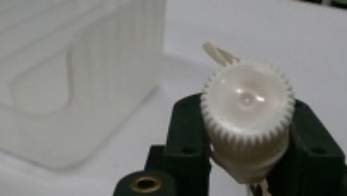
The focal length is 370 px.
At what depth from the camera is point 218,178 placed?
0.23 m

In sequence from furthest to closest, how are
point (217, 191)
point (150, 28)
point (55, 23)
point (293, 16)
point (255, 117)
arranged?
1. point (293, 16)
2. point (55, 23)
3. point (150, 28)
4. point (217, 191)
5. point (255, 117)

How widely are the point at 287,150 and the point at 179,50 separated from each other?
0.30 metres

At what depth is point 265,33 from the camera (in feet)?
1.32

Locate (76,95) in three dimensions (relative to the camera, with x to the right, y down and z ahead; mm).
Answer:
(-52, -1, 207)

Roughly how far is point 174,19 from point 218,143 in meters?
0.36

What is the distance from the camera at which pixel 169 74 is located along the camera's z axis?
0.34m

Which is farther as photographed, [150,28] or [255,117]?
[150,28]

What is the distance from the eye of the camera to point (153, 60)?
0.943ft

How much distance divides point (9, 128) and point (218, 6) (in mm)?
315

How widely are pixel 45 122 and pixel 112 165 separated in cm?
5.6

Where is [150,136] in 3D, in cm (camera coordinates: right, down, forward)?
(-1.6, 2.8, 26.7)

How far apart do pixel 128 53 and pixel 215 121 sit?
6.66 inches

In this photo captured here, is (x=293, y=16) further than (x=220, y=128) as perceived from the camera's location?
Yes

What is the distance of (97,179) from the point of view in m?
0.24

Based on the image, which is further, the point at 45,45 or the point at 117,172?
the point at 45,45

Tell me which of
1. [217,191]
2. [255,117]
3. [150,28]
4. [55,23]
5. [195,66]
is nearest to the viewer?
[255,117]

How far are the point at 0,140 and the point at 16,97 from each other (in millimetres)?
41

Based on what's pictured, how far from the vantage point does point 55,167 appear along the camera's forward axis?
0.24m

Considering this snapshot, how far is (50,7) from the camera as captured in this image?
306 millimetres

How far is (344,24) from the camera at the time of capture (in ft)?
1.38

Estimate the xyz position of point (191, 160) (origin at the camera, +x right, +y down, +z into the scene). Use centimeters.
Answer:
(0.4, 1.3, 7.5)

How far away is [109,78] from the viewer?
23.4 cm
